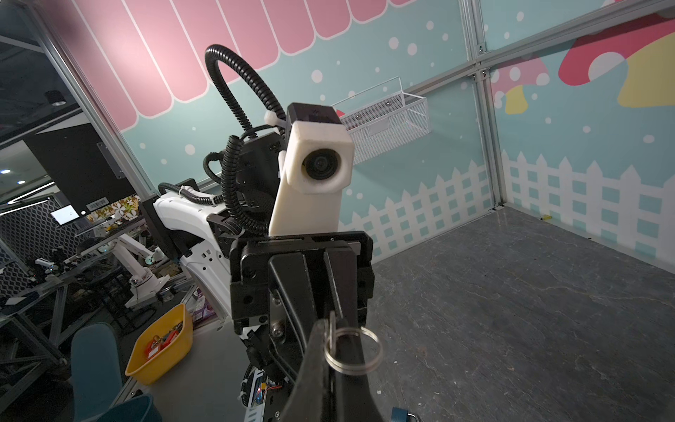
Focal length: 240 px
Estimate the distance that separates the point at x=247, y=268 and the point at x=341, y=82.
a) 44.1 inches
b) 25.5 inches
b)
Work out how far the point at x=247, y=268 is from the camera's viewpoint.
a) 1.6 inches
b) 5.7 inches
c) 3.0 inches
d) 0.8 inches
b)
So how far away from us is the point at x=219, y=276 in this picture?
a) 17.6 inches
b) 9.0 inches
a)
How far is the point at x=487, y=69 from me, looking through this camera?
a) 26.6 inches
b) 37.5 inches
a)
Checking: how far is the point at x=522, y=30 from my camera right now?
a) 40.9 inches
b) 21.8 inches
b)
